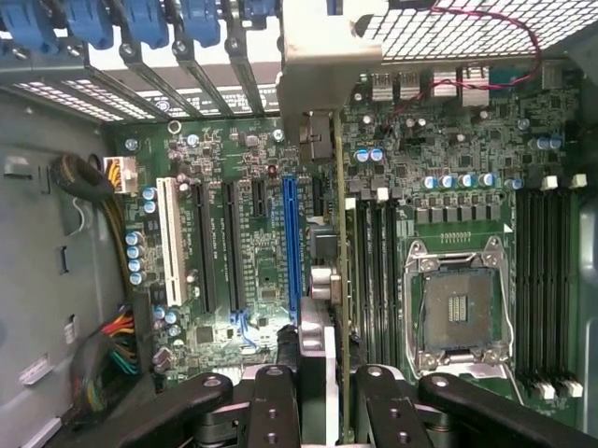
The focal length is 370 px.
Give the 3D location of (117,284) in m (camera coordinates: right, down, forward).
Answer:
(-0.123, 0.038, 0.249)

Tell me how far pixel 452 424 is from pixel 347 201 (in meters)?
0.16

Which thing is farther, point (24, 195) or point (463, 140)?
point (463, 140)

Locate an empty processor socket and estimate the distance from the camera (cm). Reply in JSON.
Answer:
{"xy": [459, 313], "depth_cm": 26.3}

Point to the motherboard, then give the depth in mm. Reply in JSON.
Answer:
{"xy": [253, 251], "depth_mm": 257}

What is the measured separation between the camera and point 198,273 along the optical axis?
0.26m

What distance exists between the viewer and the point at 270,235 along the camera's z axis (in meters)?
0.26

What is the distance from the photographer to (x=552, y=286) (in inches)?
10.27

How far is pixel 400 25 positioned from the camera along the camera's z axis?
165 millimetres

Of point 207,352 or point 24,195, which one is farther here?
point 207,352

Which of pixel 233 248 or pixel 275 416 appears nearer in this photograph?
pixel 275 416

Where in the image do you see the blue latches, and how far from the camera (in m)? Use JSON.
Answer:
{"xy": [149, 19], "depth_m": 0.125}

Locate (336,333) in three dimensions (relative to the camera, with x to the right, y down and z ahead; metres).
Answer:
(0.013, 0.035, 0.122)

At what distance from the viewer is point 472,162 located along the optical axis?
255 millimetres

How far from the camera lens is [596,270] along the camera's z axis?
25.3 centimetres

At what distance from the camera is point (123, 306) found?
23.7cm

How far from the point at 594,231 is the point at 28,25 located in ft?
1.09

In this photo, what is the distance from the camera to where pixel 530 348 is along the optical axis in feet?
0.88

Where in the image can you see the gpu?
(322,271)

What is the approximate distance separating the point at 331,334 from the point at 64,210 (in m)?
0.17

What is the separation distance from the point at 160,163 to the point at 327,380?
195 millimetres
